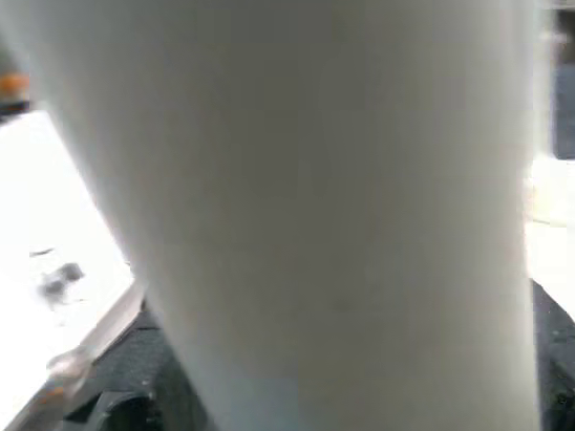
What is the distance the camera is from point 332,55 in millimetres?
55

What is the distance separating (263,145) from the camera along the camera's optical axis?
0.052 m

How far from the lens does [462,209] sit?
54 mm

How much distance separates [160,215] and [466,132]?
42 mm

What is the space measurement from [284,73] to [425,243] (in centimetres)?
2.8

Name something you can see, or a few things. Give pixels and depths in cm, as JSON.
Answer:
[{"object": "white leg", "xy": [319, 217], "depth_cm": 5.3}]

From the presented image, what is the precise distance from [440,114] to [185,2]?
32mm

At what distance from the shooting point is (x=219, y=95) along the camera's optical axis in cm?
5.2

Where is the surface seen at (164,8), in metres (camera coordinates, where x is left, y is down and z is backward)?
(0.014, -0.023, -0.048)

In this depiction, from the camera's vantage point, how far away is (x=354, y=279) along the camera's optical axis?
0.054 metres

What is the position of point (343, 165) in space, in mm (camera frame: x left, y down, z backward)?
(-7, -6, -52)

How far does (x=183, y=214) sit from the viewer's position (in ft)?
0.185

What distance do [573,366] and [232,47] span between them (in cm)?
6.6

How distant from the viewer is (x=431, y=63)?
2.08 inches

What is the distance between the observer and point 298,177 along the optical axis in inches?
2.05
